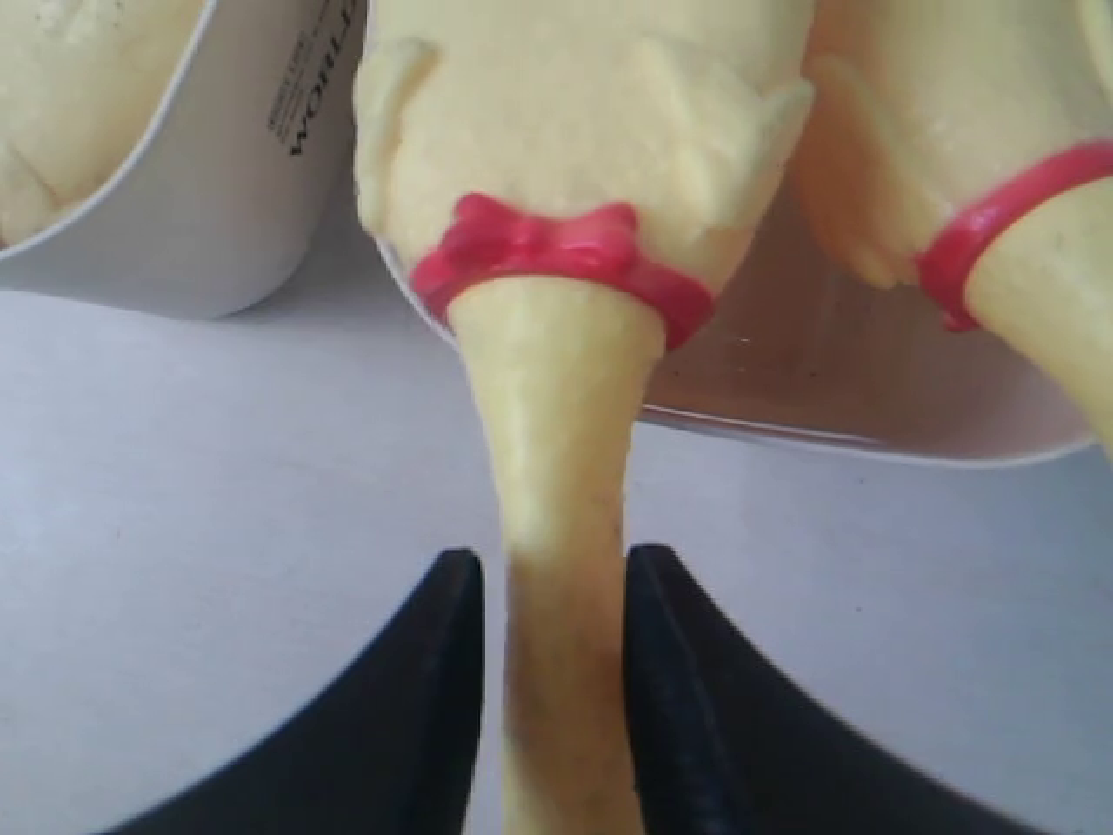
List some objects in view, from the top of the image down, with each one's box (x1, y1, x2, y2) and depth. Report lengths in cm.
white bowl: [0, 0, 367, 318]; 22.3 cm
white bowl: [642, 193, 1094, 468]; 30.8 cm

